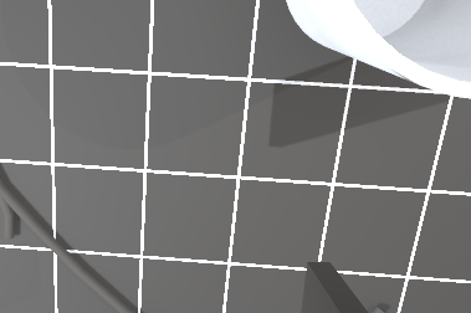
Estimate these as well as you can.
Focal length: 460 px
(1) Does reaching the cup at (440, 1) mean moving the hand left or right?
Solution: My answer: right.
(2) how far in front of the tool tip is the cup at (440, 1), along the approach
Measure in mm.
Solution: Around 83 millimetres forward.
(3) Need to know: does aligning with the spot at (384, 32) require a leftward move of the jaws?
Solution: No.
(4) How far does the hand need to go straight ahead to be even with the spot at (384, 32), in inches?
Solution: Around 4 inches forward.
